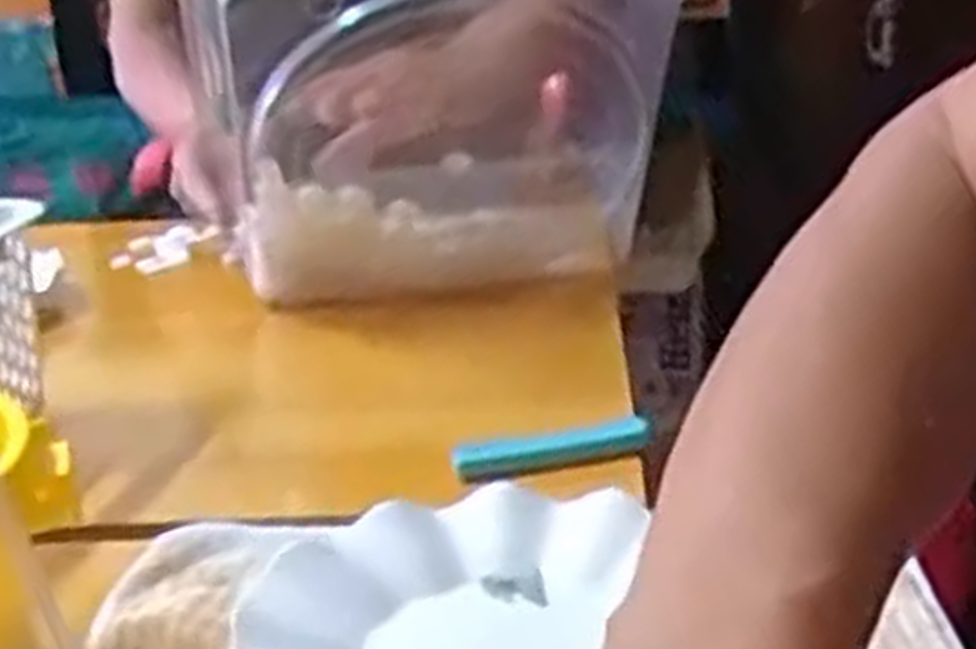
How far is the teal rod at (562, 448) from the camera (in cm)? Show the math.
Edge pixels: (452, 467), (651, 431)
Real size ≈ 9.8 cm
Apparent size = √((651 − 452)² + (467 − 431)²) = 202 px
Focal length ≈ 1430 px
Depth = focal length × real size ÷ apparent size = 1430 × 9.8 ÷ 202 = 69.4 cm
